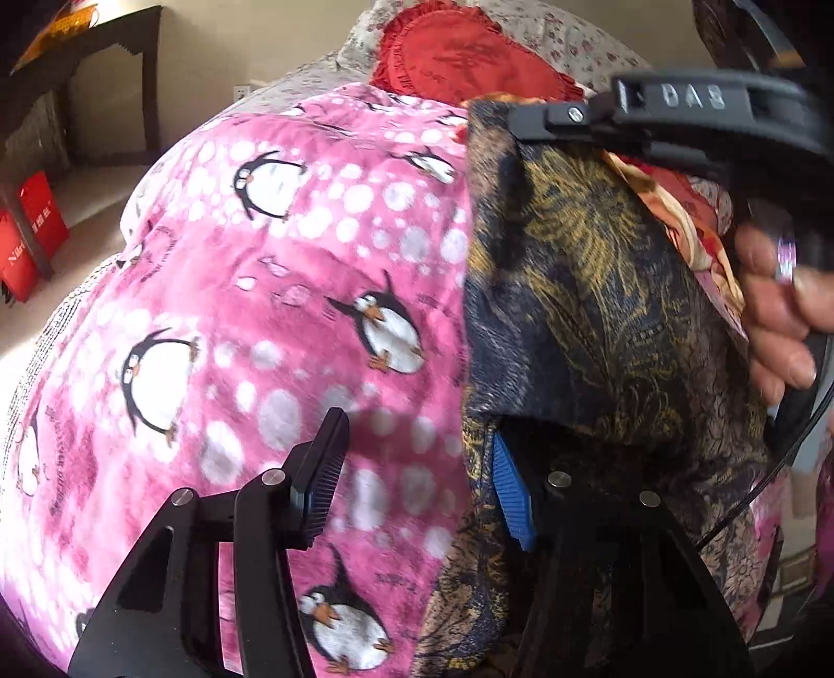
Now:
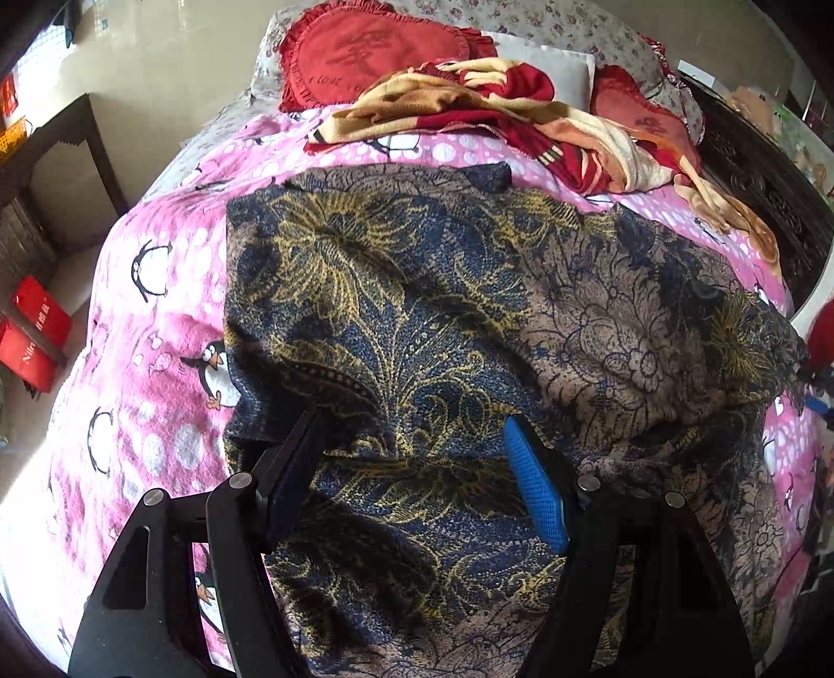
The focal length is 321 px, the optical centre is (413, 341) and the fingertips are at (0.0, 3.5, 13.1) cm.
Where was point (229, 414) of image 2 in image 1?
[401, 381]
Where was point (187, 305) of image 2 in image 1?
[328, 239]
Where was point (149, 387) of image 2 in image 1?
[274, 322]
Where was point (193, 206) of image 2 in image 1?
[336, 137]
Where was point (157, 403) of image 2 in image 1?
[288, 346]
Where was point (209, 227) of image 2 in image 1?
[364, 166]
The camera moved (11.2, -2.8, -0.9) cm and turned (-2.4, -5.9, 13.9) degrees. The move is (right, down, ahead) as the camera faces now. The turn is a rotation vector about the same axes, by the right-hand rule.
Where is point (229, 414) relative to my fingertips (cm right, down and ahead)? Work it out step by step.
Match in image 1: (401, 381)
Lens distortion: too large to triangulate
Depth by eye ~ 15.1 cm
Right of the camera ~ -10.0 cm
Down from the camera ~ 4.0 cm
From the fingertips = (right, down, depth) - fingertips = (-10.0, 4.0, 15.1) - (0.0, 3.5, 13.1) = (-10.0, 0.5, 2.0) cm
Would closing now pinch that exact spot? no
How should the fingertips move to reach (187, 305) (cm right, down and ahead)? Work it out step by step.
Match in image 1: (328, 239)
Lens distortion: too large to triangulate
Depth by eye ~ 18.0 cm
Right of the camera ~ -15.5 cm
Down from the camera ~ -2.4 cm
From the fingertips = (right, down, depth) - fingertips = (-15.5, -2.4, 18.0) - (0.0, 3.5, 13.1) = (-15.5, -5.9, 4.9) cm
Would closing now pinch that exact spot? no
